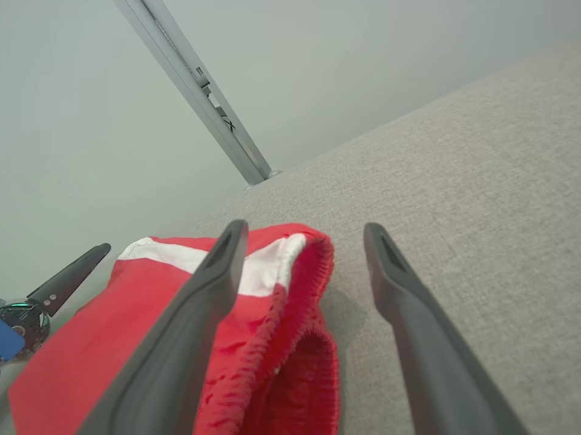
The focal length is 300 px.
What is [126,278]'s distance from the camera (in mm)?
297

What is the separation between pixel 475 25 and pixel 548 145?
481 millimetres

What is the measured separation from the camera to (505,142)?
198 mm

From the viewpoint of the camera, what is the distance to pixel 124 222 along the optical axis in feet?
2.54

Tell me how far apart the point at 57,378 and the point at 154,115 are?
0.53m

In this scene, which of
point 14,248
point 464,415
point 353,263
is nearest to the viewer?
point 464,415

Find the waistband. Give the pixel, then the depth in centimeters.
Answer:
[311,284], 14.6 centimeters

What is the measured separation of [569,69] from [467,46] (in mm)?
362

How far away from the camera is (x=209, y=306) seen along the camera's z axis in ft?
0.25

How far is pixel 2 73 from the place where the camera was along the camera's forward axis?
57.9cm

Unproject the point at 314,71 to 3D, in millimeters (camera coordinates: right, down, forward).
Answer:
(46, -285, 567)

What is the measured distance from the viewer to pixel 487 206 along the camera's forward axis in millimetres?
165

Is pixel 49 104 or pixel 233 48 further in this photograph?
pixel 49 104

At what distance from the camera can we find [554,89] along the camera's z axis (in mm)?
218

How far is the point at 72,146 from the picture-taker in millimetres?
661

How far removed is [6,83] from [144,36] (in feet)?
1.03

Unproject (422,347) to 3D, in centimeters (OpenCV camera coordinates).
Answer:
(2.9, 2.8, 6.3)

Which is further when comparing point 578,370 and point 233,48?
point 233,48
